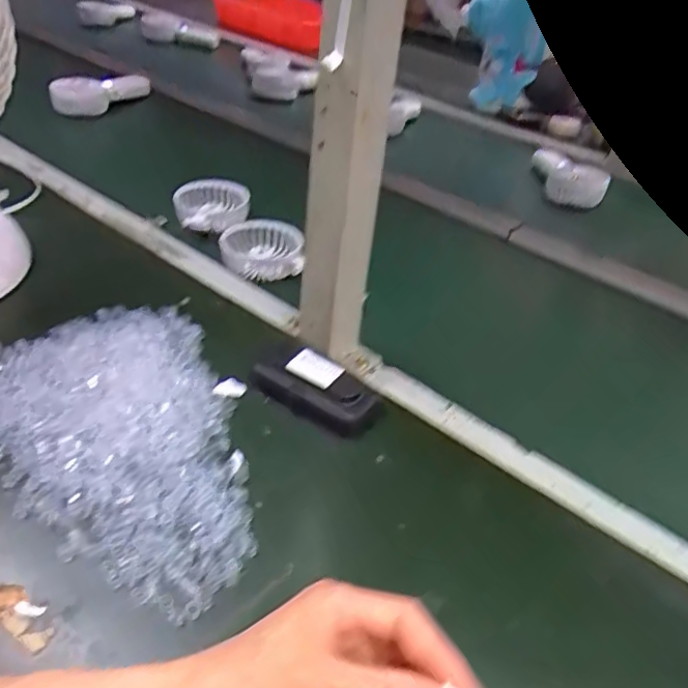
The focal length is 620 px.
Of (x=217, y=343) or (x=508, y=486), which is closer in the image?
(x=508, y=486)

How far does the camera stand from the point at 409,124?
114.2cm

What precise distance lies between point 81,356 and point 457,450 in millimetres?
300

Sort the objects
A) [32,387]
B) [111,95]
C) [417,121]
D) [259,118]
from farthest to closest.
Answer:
[259,118] > [417,121] > [111,95] > [32,387]

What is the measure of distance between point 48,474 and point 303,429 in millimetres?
178

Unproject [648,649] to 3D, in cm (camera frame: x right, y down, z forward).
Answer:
(18.5, 18.5, 37.9)

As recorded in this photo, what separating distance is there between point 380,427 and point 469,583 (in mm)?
127

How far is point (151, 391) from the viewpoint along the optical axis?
0.467 m

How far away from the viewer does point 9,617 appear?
0.352 m

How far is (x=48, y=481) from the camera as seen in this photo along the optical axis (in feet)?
1.361

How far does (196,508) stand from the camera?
0.406m

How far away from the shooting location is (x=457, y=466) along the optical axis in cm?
44.8

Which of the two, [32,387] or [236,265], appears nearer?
[32,387]

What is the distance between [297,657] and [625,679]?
0.228m

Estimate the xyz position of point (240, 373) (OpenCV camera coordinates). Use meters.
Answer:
(-0.086, 0.025, 0.521)

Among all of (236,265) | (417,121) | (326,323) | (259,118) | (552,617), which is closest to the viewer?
(552,617)

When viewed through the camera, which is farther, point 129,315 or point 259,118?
point 259,118

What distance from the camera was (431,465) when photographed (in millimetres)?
453

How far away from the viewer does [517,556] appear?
42.0 cm

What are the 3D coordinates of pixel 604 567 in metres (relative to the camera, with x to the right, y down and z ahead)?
(0.169, 0.145, 0.404)

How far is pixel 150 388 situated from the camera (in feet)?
1.542

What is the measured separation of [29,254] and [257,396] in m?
0.291

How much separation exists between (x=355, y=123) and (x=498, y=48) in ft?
3.079
